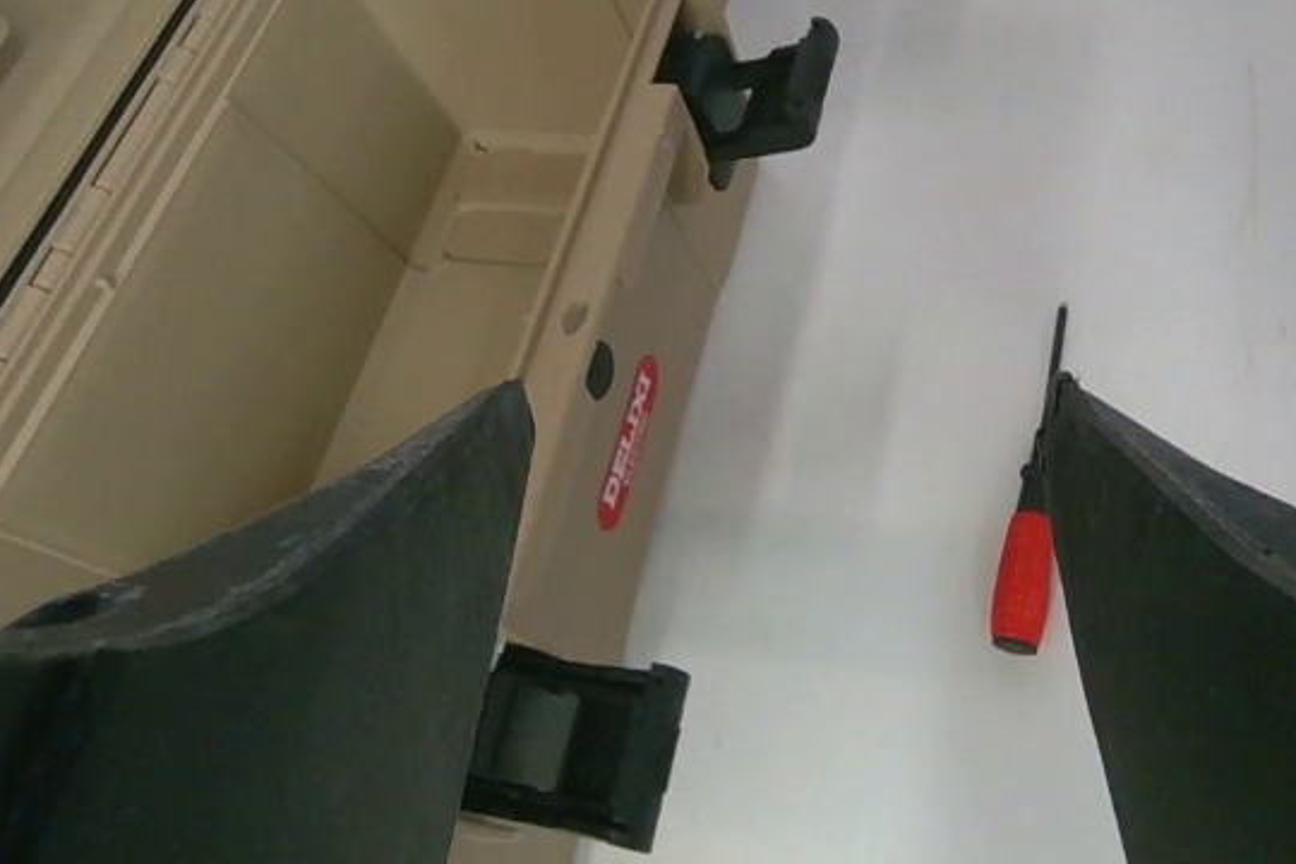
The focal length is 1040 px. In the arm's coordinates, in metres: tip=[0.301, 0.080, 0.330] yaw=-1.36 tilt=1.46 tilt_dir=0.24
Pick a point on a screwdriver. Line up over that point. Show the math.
Screwdriver: pixel (1023, 582)
Going straight down, the gripper lands at: (976, 746)
Gap right in the image ≈ 0.026 m
Gap up in the image ≈ 0.059 m
Image right, in the arm's axes = (cos(yaw), sin(yaw)) = (cos(-1.36), sin(-1.36)) = (0.209, -0.978)
Image up, in the arm's axes = (-sin(yaw), cos(yaw)) = (0.978, 0.209)
Move = gap right × image right + gap up × image up = 0.026 × (0.209, -0.978) + 0.059 × (0.978, 0.209) = (0.063, -0.013) m
Goal = tip + move = (0.301, 0.080) + (0.063, -0.013) = (0.364, 0.067) m
Distance to move = √(0.063² + (-0.013)²) = 0.064 m
Already lined up (within 0.02 m)? 0.064 ≥ 0.02, so no
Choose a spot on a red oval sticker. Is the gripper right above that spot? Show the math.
Red oval sticker: pixel (627, 450)
Going straight down, the gripper lands at: (976, 746)
Gap right in the image ≈ -0.132 m
Gap up in the image ≈ 0.113 m
Image right, in the arm's axes = (cos(yaw), sin(yaw)) = (cos(-1.36), sin(-1.36)) = (0.209, -0.978)
Image up, in the arm's axes = (-sin(yaw), cos(yaw)) = (0.978, 0.209)
Move = gap right × image right + gap up × image up = -0.132 × (0.209, -0.978) + 0.113 × (0.978, 0.209) = (0.083, 0.153) m
Goal = tip + move = (0.301, 0.080) + (0.083, 0.153) = (0.384, 0.233) m
Distance to move = √(0.083² + 0.153²) = 0.174 m
Lined up (within 0.02 m)? 0.174 ≥ 0.02, so no
